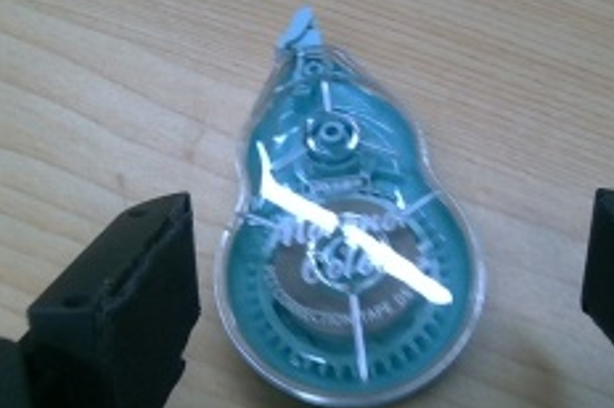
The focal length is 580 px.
Can the hand, opened 6 centimetres, get around the teal correction tape dispenser? Reply YES or NO. Answer: YES
i need the depth for the teal correction tape dispenser Answer: 10.7 centimetres
Roughly how long would you say the teal correction tape dispenser is? Answer: 6.8 centimetres
